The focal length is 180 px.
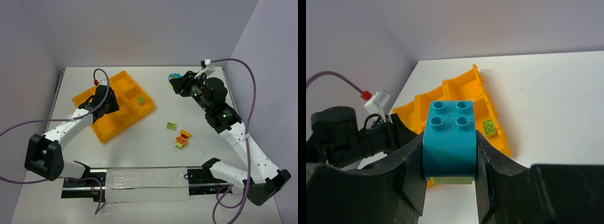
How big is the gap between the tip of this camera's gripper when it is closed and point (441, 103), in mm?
30

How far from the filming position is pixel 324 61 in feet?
2.181

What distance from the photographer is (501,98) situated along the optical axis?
588 millimetres

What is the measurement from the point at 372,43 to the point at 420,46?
20.8 centimetres

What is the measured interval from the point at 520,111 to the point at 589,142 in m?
0.182

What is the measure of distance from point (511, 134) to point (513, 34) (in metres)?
0.316

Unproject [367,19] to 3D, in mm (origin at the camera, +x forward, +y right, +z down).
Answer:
(770, -387, -389)

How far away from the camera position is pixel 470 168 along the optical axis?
10.4cm

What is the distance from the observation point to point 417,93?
815 millimetres

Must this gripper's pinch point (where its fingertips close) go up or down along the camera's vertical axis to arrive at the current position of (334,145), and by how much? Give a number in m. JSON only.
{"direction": "down", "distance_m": 0.042}

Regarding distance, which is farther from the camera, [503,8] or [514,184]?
[503,8]

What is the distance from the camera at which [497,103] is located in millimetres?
586

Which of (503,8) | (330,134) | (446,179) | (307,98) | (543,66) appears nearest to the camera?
(446,179)

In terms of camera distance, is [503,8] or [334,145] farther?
[503,8]

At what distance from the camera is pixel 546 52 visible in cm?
58.9

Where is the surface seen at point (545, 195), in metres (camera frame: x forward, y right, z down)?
(0.030, 0.015, 0.014)

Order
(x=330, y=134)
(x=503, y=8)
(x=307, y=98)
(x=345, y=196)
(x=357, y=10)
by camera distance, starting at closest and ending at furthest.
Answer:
1. (x=345, y=196)
2. (x=330, y=134)
3. (x=503, y=8)
4. (x=307, y=98)
5. (x=357, y=10)

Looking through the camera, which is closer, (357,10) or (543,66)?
(543,66)

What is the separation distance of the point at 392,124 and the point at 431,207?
277mm

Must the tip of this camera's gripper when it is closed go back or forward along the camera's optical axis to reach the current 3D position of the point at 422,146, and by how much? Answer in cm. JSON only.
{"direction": "back", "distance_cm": 3.7}

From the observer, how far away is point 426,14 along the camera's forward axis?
647 mm

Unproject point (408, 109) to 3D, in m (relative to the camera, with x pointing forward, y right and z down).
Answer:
(0.755, -0.209, -0.009)

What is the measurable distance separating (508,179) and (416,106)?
63.2 cm

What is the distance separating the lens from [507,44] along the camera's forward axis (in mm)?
626

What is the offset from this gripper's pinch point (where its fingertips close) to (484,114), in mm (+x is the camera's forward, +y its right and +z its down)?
(426, 85, -6)

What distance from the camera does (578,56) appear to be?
1.745ft

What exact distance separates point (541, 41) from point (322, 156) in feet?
2.047
